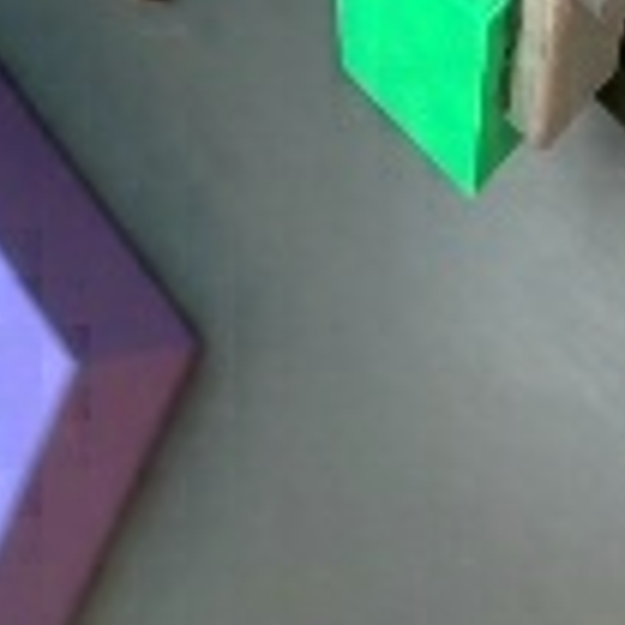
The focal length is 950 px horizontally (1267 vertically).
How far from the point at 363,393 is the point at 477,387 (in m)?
0.034

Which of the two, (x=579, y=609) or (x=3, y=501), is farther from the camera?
(x=3, y=501)

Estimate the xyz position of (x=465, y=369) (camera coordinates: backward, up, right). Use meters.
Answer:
(-0.246, -0.011, 0.040)

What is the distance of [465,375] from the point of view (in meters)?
0.246

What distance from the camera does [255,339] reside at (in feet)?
0.919

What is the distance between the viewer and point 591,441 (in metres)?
0.230

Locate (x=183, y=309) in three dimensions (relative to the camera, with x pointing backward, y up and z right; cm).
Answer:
(-29.4, 0.1, -3.9)

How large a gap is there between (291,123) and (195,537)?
9.9 cm

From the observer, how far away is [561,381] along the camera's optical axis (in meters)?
0.233

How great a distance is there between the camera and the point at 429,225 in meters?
0.250

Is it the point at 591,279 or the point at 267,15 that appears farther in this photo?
the point at 267,15

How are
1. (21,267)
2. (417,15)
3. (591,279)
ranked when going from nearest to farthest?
(417,15) → (591,279) → (21,267)

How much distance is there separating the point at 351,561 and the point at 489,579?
0.134 feet

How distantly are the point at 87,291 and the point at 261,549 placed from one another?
7.5cm

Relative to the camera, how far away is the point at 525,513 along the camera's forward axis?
0.787 ft

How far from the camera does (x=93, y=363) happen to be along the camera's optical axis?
25.0 cm

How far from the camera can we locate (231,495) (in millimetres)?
287

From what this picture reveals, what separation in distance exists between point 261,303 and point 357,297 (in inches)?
1.25

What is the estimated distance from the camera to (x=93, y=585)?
1.041ft

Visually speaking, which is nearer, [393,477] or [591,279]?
[591,279]

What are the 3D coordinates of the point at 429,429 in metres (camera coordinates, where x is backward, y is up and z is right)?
(-0.253, -0.023, 0.032)

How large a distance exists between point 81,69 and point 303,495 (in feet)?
0.420

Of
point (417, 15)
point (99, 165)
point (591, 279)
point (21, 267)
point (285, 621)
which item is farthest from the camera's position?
point (99, 165)
